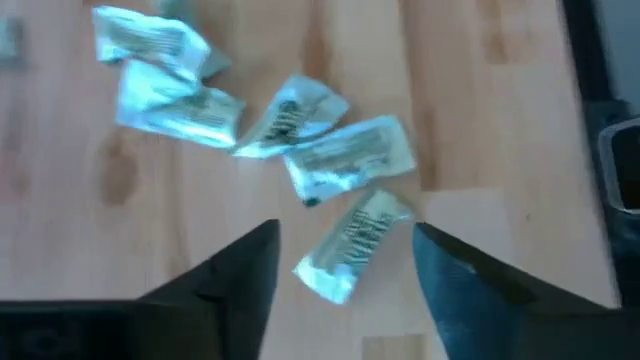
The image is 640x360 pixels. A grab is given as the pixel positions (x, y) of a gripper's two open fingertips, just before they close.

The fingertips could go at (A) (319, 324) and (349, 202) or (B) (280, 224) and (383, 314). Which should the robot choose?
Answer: B

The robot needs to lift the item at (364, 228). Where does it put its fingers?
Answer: [[323, 218], [376, 276]]

